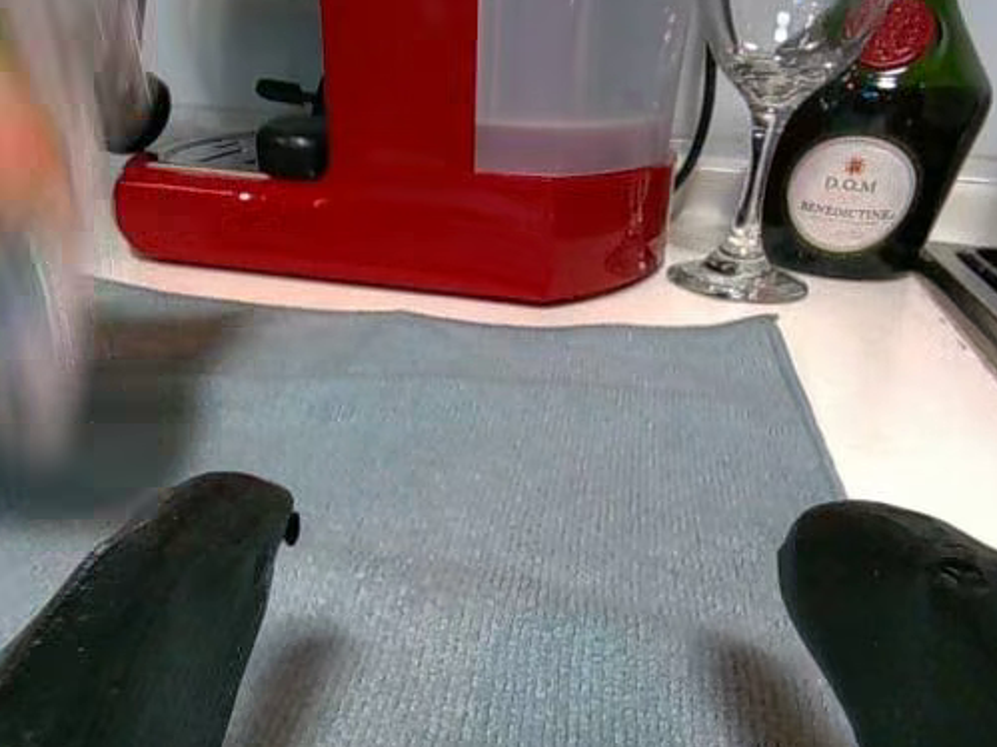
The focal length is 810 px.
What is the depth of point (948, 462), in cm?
22.1
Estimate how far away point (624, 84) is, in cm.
32.1
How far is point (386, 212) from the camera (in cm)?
34.0
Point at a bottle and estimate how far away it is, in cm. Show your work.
Position in the image: (870, 154)
Edges: (815, 96), (960, 166)
Size in the image = √((960 − 815)² + (166 − 96)²) = 161 px
True size ≈ 7.6 cm
Distance from the camera = focal length × true size ÷ size in the image = 810 × 7.6 ÷ 161 = 38.2 cm
